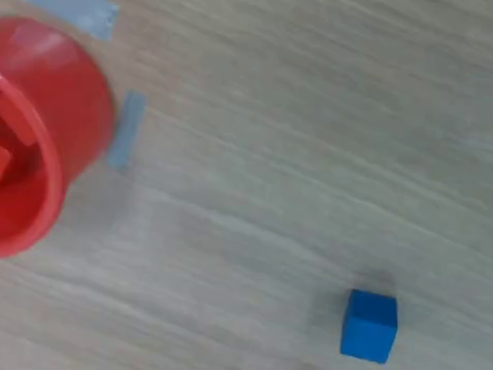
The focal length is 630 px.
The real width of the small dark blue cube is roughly 27 millimetres.
